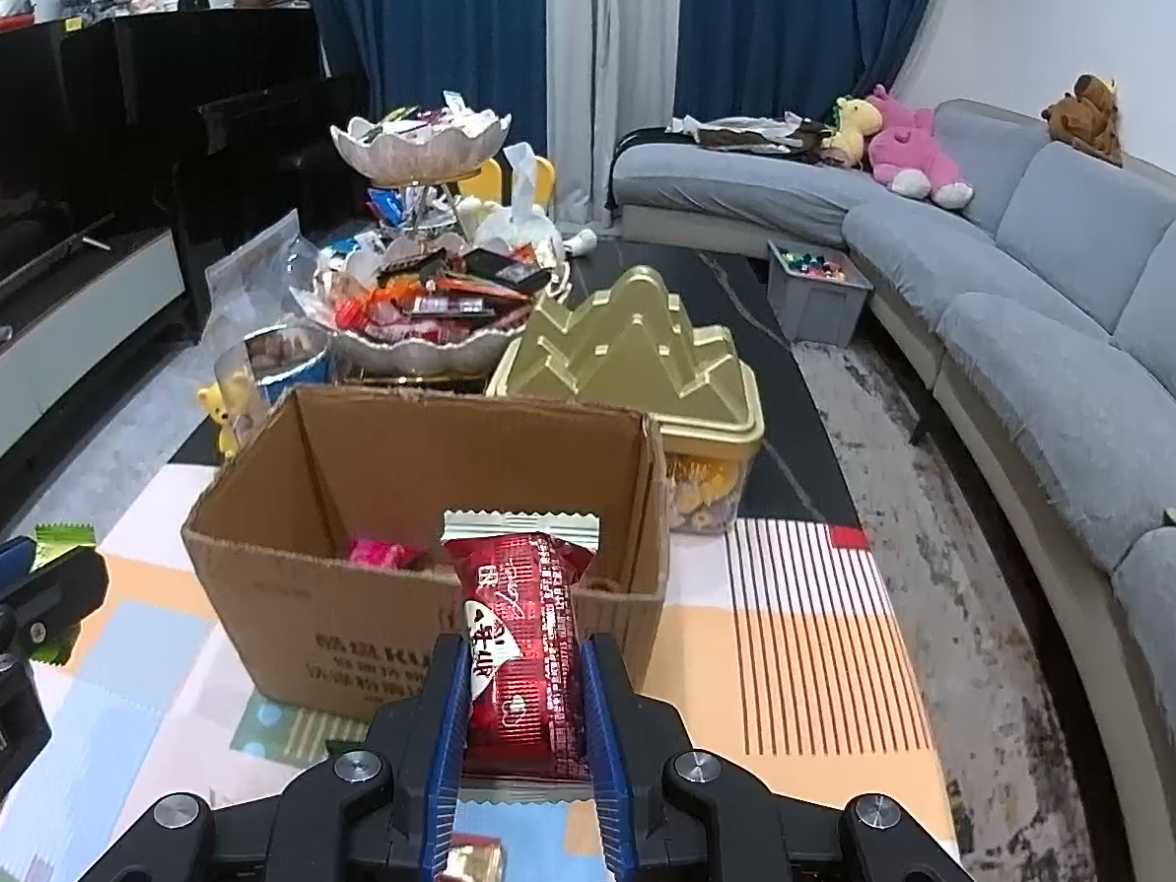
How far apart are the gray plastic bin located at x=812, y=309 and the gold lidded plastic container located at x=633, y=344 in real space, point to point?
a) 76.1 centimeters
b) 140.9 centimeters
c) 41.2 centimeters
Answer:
b) 140.9 centimeters
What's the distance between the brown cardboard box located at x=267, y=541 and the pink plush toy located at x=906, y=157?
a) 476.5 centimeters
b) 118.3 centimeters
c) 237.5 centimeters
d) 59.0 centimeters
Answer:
c) 237.5 centimeters
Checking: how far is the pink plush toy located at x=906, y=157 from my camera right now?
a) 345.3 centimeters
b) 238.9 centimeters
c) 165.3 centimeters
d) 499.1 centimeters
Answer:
c) 165.3 centimeters
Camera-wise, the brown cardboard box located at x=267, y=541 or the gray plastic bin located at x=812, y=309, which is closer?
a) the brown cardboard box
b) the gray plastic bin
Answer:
a) the brown cardboard box
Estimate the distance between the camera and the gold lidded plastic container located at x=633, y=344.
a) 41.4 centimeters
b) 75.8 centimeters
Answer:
a) 41.4 centimeters
